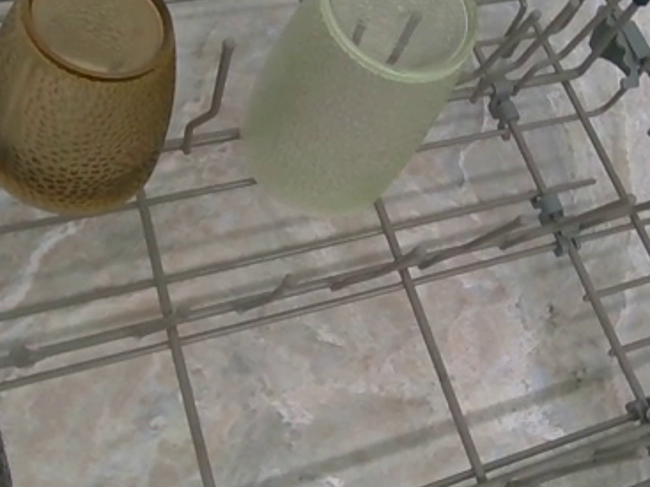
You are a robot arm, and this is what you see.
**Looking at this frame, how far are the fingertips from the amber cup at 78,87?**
Something like 0.166 m.

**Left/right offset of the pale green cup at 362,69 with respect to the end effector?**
About 0.008 m to the right, I think.

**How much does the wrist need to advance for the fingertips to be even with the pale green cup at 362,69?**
Around 0.157 m to go.

